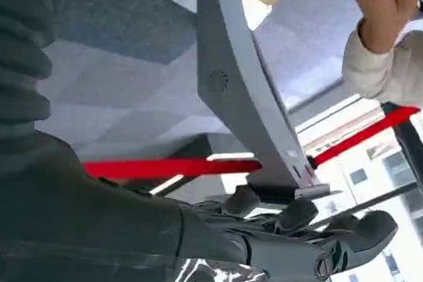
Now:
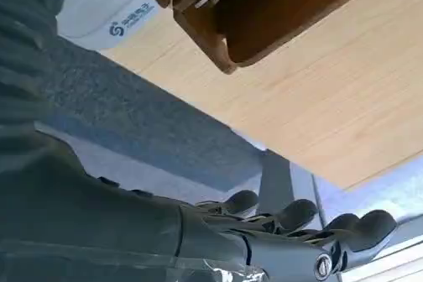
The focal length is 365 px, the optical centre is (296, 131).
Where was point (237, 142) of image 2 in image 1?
[165, 6]
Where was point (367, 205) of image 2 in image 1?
[313, 63]
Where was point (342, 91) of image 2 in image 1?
out of view
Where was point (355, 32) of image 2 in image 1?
out of view
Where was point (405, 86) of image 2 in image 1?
out of view
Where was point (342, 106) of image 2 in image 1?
out of view
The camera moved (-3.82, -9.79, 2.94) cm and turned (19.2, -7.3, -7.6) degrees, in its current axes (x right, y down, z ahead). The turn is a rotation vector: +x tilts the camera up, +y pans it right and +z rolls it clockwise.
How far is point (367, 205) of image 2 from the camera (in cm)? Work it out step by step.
In image 1: (313, 63)
Lens distortion: small
With the camera's turn undone = (313, 63) rotated by (-19.2, 7.3, 7.6) degrees = (361, 192)
Parallax in y = 192 − 205 = -13 px
Pixels from centre = 192 − 131 = 61 px
Depth = (focal length × move down − pixels from centre × move ahead) / parallax = (365 × (-9.79) − 61 × 2.94) / (-13) = (-3573.35 − 179.34) / (-13) = -3752.69 / (-13) = 288.7 cm
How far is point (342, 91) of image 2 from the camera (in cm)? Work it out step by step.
In image 1: out of view, so can't triangulate
Depth ≈ 39.0 cm
